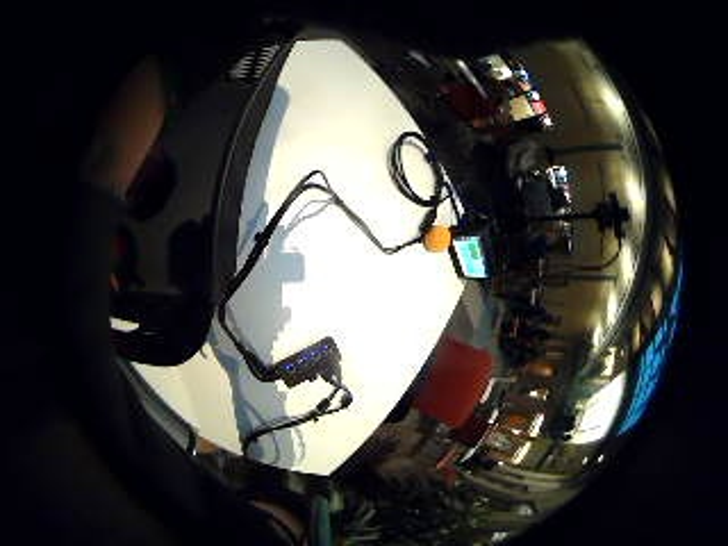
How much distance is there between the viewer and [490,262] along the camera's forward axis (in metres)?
0.347

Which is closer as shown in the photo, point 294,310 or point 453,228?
point 294,310

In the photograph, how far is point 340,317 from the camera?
25.3 centimetres

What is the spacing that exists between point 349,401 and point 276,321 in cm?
19.1

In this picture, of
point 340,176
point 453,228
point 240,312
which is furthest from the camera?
point 453,228

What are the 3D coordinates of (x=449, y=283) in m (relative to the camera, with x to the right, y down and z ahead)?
(0.199, 0.050, 0.403)

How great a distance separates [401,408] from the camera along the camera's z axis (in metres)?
0.588

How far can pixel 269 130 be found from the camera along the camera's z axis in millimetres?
189

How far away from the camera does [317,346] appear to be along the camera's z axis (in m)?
0.222

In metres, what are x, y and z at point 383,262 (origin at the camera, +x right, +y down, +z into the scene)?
(0.024, 0.000, 0.296)

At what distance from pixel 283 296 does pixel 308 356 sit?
88 mm

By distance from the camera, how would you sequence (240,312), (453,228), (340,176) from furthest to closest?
(453,228) > (340,176) > (240,312)

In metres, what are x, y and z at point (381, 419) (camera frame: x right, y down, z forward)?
(0.026, 0.344, 0.291)

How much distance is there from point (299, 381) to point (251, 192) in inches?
10.30

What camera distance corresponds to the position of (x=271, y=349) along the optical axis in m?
0.199

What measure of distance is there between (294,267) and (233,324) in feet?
0.369

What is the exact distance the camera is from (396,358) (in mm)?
310

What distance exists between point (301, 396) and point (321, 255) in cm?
22.6

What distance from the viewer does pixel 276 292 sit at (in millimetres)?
207

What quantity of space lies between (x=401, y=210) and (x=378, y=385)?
1.125 ft

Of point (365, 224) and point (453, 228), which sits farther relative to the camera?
point (453, 228)

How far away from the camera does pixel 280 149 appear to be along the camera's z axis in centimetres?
20.2

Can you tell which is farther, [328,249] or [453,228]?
[453,228]
